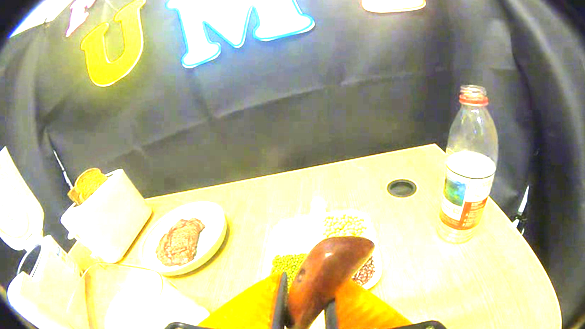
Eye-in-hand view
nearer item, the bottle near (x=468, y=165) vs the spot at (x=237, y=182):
the bottle near (x=468, y=165)
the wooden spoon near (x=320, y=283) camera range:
0.087 m
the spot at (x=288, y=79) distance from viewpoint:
0.518 m
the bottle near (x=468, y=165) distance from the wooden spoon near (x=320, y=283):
0.199 m
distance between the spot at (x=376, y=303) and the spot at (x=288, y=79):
0.531 m
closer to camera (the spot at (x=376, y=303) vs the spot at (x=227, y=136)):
the spot at (x=376, y=303)
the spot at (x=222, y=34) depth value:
0.475 m
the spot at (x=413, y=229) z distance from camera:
0.290 m
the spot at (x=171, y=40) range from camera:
0.483 m
